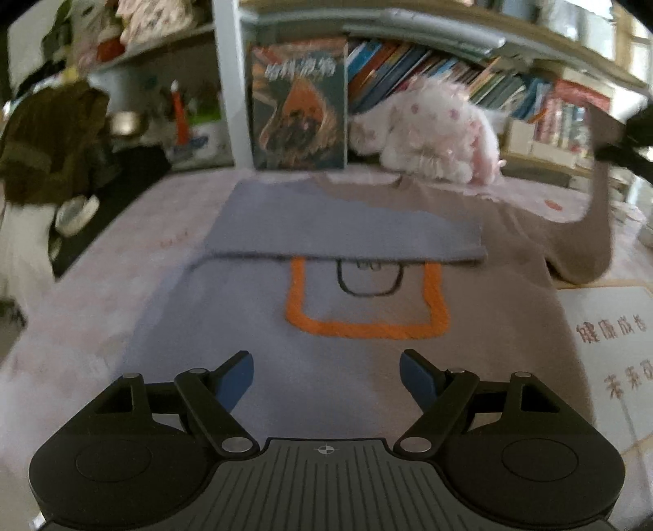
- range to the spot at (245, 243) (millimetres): 312
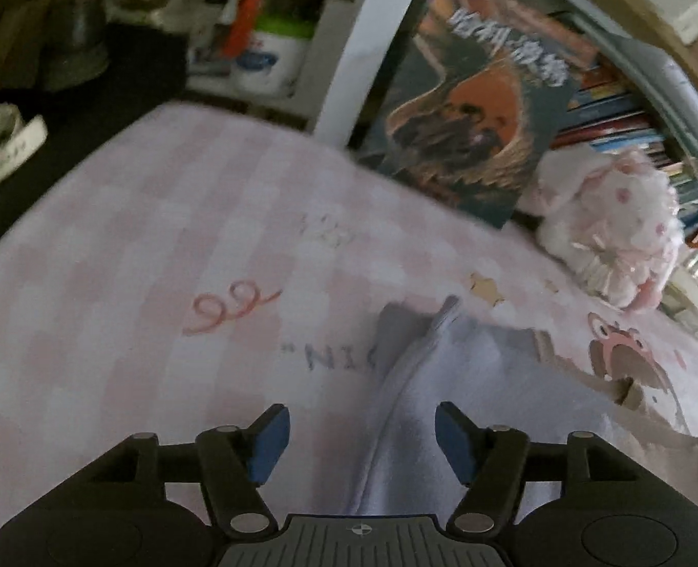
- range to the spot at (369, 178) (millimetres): 366
